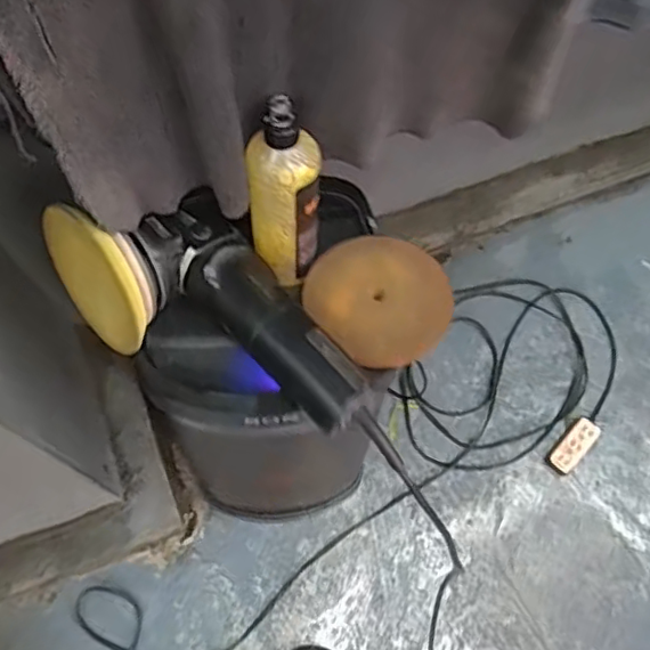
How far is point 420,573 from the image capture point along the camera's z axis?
44.44 inches

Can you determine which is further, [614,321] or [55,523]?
[614,321]

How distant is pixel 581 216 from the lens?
1328 millimetres

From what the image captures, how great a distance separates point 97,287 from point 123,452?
1.854 feet

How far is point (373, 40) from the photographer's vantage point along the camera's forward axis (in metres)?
0.530

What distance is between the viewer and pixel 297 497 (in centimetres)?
105.0

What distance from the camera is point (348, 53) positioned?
20.98 inches

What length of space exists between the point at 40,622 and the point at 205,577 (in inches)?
10.17

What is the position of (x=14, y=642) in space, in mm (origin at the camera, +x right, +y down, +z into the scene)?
(-480, 490, 1054)

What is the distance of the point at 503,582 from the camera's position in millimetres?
1106

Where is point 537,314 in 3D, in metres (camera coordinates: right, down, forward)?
(0.396, -0.020, 1.272)

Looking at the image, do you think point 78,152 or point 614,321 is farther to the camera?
point 614,321

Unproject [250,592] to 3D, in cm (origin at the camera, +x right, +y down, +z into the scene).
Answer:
(-11.9, 42.6, 108.8)

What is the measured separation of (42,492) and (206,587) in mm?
311

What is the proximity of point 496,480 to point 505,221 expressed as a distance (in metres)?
0.489

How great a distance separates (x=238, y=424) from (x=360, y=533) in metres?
0.571

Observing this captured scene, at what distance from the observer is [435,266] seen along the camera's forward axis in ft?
2.213

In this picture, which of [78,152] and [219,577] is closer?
[78,152]

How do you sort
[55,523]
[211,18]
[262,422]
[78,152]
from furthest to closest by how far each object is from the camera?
[55,523], [262,422], [78,152], [211,18]

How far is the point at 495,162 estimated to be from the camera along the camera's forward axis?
1.246 meters

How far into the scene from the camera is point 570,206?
1.327 meters

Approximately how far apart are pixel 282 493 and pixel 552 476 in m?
0.478

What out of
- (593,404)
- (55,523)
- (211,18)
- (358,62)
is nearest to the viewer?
(211,18)
